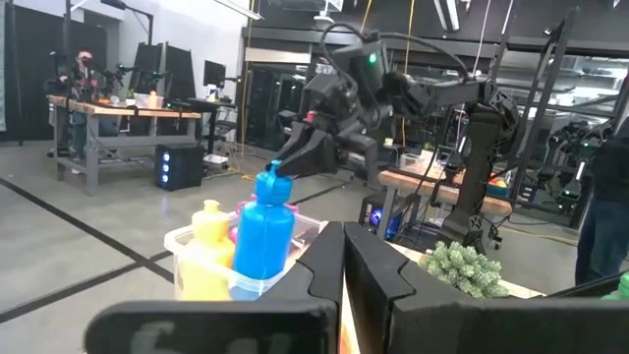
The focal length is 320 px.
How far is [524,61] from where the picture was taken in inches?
152.47

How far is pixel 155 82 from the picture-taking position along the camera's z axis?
11.290 ft

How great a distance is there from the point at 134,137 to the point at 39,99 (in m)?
1.676

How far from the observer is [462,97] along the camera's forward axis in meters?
0.577

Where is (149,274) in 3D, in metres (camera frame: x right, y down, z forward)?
(-1.056, 0.600, 2.001)

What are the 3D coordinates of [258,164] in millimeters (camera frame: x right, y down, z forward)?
(-932, -247, 5149)

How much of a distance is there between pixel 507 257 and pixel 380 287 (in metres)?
3.657

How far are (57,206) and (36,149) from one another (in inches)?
82.90

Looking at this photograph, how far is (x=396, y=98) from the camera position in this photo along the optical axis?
1.578 ft

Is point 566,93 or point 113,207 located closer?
point 113,207

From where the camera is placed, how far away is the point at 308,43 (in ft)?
16.228

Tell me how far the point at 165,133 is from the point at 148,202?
3.079 ft

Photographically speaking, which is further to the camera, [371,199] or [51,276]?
[371,199]

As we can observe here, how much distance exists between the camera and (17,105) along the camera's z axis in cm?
375.5

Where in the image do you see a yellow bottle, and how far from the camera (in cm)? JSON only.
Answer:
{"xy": [208, 221], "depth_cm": 43.1}

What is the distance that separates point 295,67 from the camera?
508.1cm

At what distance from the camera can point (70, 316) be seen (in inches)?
61.78

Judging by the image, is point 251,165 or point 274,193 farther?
point 251,165
